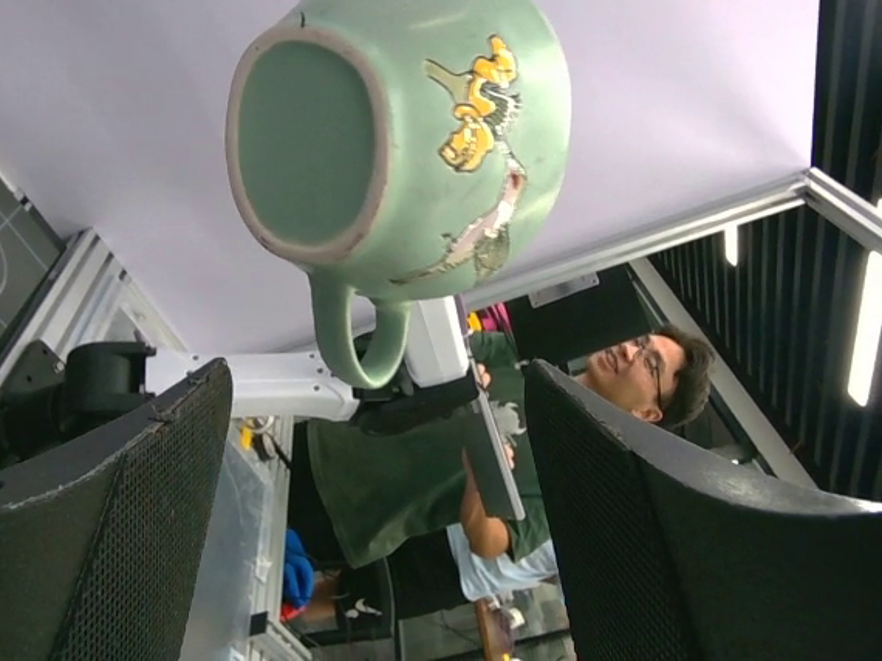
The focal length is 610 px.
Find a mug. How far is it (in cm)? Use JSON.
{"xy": [399, 110], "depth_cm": 12.6}
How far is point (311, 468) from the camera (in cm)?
133.1
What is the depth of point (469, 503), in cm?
124.4
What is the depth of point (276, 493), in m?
1.064
